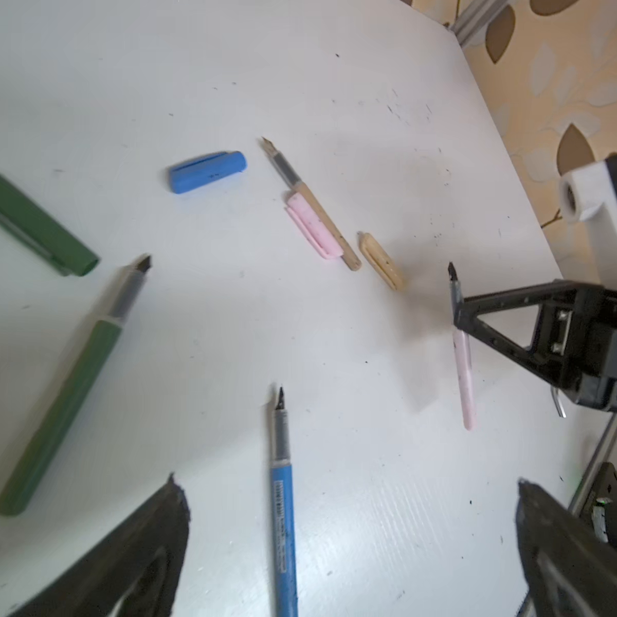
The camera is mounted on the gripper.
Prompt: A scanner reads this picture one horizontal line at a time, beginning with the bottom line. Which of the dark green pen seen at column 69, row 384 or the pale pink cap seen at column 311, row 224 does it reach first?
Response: the dark green pen

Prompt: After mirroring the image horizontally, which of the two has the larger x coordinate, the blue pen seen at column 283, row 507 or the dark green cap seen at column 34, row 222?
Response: the dark green cap

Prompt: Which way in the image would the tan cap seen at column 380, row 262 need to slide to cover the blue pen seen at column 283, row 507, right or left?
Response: left

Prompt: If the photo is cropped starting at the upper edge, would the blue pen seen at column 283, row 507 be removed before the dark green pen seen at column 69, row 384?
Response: no

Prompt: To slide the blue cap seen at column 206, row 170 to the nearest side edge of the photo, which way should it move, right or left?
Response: left

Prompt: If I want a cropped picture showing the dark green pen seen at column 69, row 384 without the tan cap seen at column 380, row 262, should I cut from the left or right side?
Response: right

